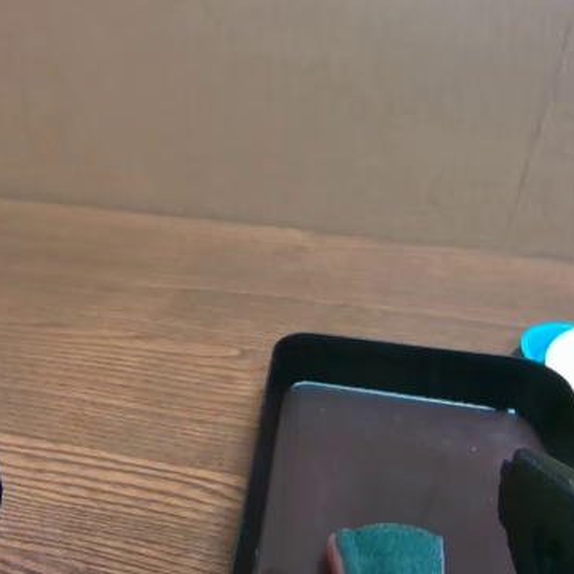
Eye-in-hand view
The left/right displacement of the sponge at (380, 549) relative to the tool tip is 60 mm to the right.
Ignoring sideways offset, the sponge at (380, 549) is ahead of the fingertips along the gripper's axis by 89 mm.
